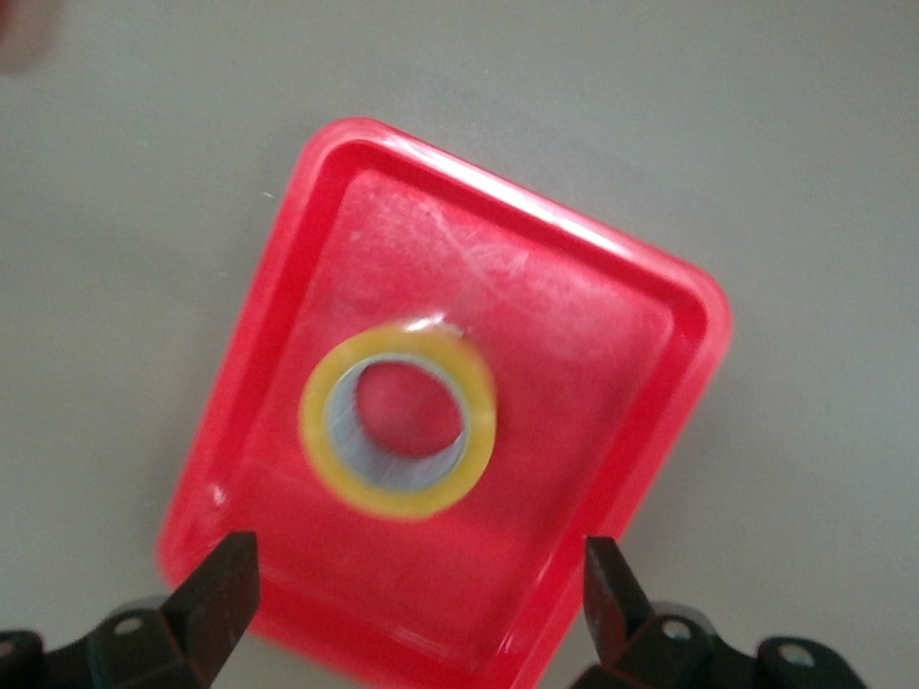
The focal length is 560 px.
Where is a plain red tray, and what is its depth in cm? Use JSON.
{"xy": [600, 333], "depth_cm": 34.3}
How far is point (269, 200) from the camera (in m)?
0.349
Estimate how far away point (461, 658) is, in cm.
39.1
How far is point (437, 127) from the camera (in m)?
0.331
